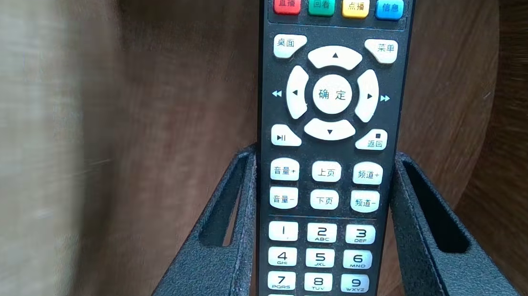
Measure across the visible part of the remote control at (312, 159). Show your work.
Physical span ≈ 4.8 cm
Endpoints: (257, 159), (393, 161)
Span in pixels = √((393 - 257)² + (161 - 159)²) = 136 px
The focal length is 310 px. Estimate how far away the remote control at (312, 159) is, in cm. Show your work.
Distance = focal length · physical span / span in pixels = 310 · 4.8 / 136 = 10.9 cm
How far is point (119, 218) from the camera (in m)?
0.182
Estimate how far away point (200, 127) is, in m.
0.171
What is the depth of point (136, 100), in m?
0.162
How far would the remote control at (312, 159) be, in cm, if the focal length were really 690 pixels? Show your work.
Distance = focal length · physical span / span in pixels = 690 · 4.8 / 136 = 24.4 cm
